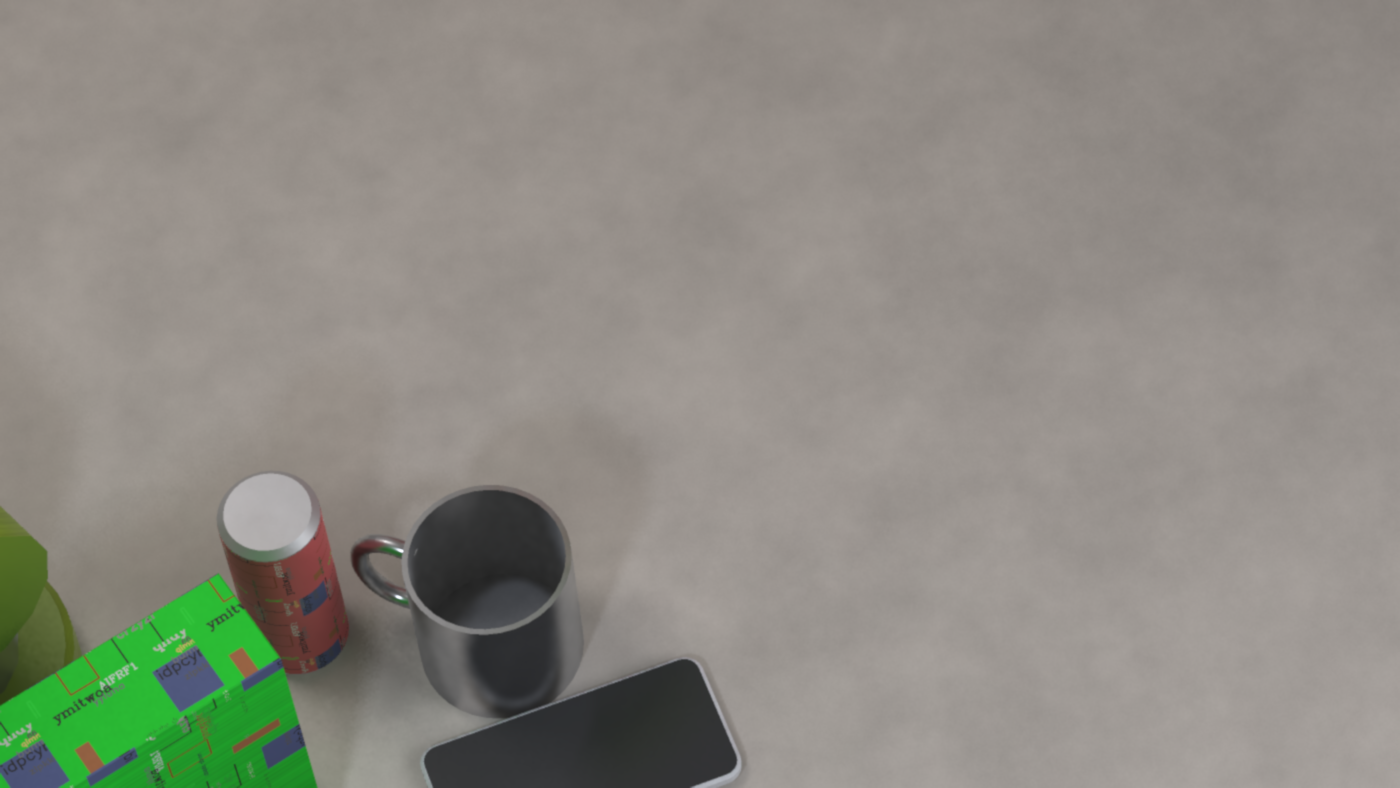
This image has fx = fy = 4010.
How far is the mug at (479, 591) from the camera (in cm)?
217.1
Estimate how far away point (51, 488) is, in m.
2.206
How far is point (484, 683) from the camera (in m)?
2.087
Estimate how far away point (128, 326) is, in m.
2.258
